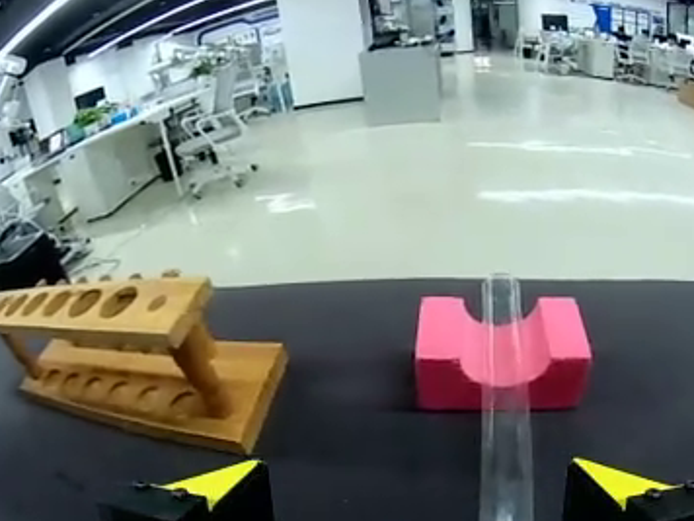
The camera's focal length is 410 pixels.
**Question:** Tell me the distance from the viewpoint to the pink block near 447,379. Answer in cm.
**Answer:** Around 17.3cm

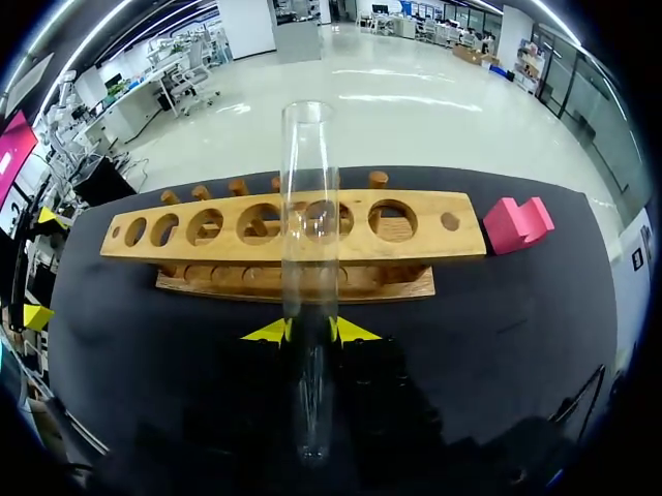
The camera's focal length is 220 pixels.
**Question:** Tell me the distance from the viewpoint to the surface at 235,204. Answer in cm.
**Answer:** Around 10.1cm

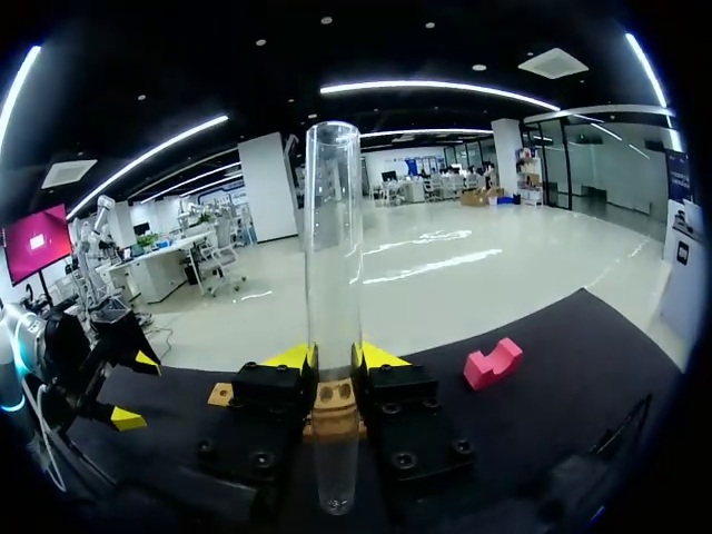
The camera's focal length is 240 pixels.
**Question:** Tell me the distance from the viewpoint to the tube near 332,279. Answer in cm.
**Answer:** Around 8.7cm

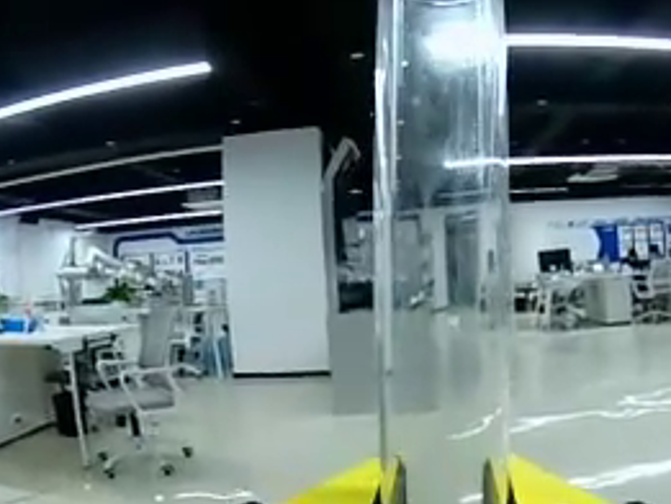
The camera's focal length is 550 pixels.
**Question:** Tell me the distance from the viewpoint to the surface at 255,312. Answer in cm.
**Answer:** Around 512.0cm

